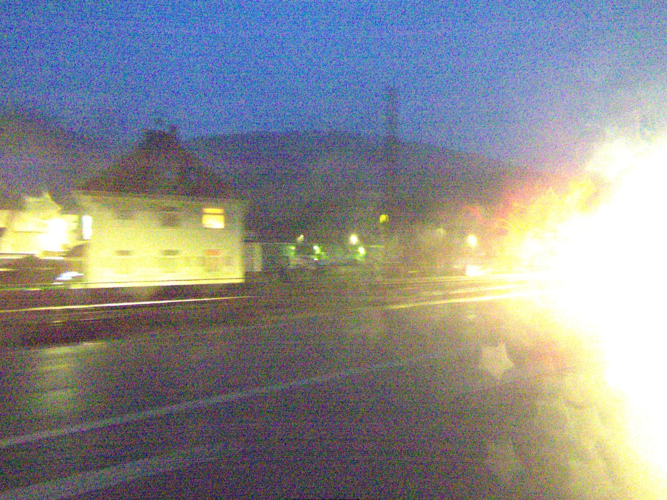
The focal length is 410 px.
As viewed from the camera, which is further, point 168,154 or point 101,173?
point 168,154

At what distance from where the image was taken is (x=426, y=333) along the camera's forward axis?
7566mm

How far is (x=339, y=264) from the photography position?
184 feet

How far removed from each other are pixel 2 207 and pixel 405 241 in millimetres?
53390

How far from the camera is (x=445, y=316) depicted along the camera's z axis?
9311 millimetres

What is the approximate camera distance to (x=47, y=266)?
36937 mm

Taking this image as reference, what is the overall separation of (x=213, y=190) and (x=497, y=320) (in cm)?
3091

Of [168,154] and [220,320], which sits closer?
[220,320]

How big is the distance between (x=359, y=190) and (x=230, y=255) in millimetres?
17495

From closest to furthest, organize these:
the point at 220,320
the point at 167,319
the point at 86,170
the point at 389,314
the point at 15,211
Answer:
the point at 167,319, the point at 220,320, the point at 389,314, the point at 86,170, the point at 15,211

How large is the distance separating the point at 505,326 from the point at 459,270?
7190 millimetres

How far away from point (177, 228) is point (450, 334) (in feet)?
102

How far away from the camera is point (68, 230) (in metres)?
58.2

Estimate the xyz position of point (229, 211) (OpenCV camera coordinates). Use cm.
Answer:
(-929, -328, 3658)

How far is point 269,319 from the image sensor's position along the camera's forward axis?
876 centimetres

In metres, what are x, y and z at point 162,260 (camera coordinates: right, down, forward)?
(-14.31, 0.84, 34.22)

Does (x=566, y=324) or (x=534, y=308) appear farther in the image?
(x=534, y=308)

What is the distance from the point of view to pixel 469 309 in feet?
35.6

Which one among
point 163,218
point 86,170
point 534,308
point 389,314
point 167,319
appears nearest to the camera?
point 167,319

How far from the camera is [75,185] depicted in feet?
98.7

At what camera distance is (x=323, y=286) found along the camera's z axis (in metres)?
11.0

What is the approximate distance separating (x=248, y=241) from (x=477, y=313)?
31.9 meters

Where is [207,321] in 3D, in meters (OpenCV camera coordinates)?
(-2.71, 1.49, 8.81)
